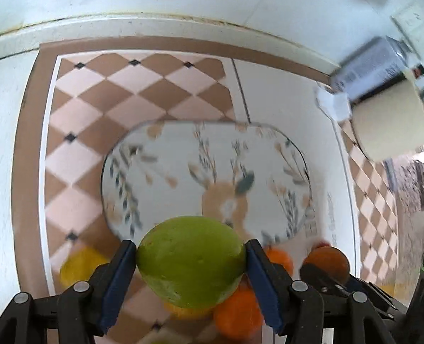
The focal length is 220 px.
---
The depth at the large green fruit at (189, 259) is 4 inches.
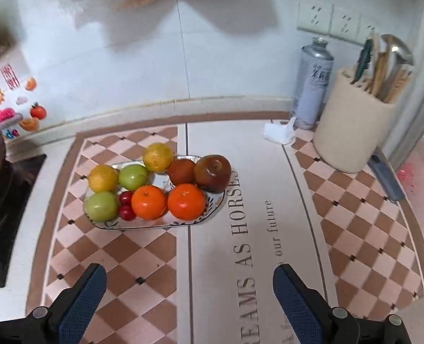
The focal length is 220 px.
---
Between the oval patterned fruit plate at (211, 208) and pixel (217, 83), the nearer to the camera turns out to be the oval patterned fruit plate at (211, 208).
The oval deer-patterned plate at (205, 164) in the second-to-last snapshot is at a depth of 11 inches.
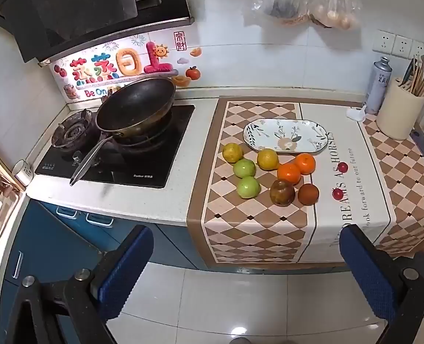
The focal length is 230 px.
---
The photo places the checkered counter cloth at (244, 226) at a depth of 22 inches.
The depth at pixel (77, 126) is 36 inches.
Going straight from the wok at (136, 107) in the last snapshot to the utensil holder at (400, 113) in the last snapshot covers 39 inches.
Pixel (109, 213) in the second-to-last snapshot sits 14 inches from the camera.
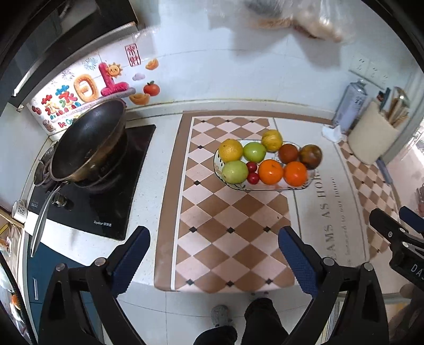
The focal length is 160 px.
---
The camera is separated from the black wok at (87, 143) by 17 inches.
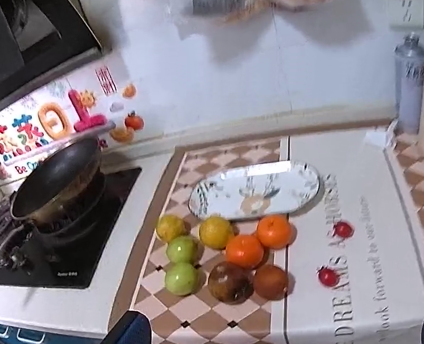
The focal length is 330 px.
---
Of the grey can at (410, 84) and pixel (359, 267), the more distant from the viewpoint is the grey can at (410, 84).
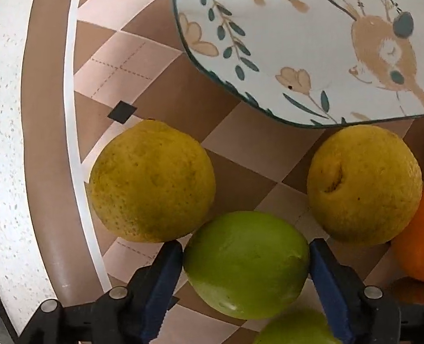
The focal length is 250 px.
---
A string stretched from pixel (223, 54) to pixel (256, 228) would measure 4 inches.
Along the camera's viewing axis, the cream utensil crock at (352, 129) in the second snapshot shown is 15 inches out.
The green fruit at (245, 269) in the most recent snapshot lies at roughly 4 inches from the camera.
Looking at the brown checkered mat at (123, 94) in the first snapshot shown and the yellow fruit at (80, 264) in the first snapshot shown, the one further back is the brown checkered mat.
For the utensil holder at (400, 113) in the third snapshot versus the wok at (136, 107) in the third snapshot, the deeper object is the wok.
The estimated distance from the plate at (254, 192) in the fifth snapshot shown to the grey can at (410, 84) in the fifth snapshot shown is 17 inches.
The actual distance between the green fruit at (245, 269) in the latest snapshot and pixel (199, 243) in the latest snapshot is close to 1 inch.
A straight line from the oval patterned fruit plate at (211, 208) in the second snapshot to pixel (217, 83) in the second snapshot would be 13 inches long.
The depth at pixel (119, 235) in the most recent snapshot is 4 inches.
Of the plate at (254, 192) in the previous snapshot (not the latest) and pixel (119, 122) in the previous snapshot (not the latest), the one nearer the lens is the plate at (254, 192) in the previous snapshot (not the latest).
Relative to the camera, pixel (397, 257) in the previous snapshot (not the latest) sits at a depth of 18 inches.
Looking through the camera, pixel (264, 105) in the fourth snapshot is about 21 inches away.
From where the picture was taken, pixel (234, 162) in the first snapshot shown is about 11 inches away.
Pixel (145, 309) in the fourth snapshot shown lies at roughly 33 inches from the camera.
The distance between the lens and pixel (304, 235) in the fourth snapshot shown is 13 inches.
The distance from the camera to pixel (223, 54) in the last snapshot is 5 inches.
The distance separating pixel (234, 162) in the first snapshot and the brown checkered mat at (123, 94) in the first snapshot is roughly 7 inches.
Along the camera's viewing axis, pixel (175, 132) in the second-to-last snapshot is 37 inches out.
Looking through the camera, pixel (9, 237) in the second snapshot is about 14 inches away.
